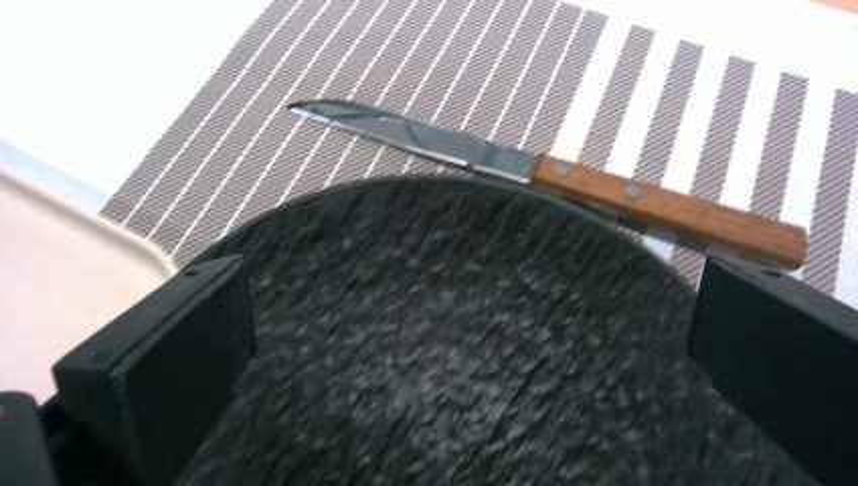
the wooden handle width - 1.3 centimetres
length (the wooden handle) - 9.6 centimetres
depth of the wooden handle - 15.2 centimetres
depth reading for the dark plate - 14.4 centimetres
the wooden handle seen at (769, 241) ↔ the striped placemat seen at (535, 73) distance - 11.2 centimetres
